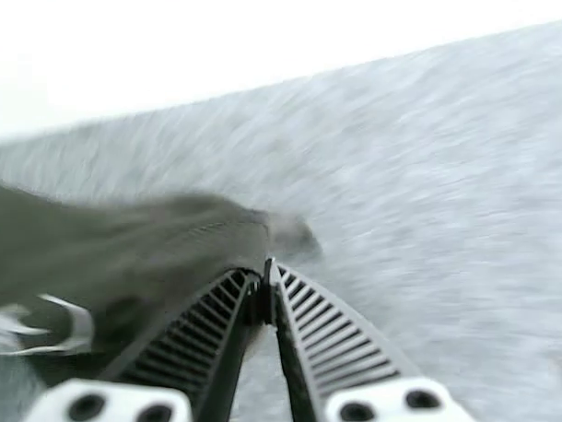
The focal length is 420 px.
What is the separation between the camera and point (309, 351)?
0.090 meters

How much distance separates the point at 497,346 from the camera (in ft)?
0.903

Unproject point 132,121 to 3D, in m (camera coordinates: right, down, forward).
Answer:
(-0.125, -0.076, 0.352)

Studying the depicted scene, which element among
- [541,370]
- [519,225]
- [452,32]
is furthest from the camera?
[452,32]

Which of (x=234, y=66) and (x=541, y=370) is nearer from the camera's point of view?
(x=541, y=370)

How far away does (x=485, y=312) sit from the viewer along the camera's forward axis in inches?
11.19

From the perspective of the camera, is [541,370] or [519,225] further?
[519,225]

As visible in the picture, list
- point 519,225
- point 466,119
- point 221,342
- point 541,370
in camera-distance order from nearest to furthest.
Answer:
point 221,342 < point 541,370 < point 519,225 < point 466,119

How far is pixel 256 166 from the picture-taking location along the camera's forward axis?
333mm

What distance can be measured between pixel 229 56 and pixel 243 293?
290 millimetres

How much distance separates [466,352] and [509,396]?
35 millimetres

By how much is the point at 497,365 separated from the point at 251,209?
19.7cm

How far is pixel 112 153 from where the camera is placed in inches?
13.32

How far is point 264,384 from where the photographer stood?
0.878 feet

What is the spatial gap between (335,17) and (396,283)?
0.222 metres

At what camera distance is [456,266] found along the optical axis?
0.976 ft

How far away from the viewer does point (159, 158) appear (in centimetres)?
33.6

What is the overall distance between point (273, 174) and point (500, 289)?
0.184 m

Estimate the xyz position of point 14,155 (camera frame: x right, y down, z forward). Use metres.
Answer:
(-0.216, -0.045, 0.338)

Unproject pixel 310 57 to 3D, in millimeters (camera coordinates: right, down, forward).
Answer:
(26, -137, 371)

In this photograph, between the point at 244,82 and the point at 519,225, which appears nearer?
the point at 519,225

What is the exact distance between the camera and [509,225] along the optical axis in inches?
12.20

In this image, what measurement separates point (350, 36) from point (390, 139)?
0.100 m
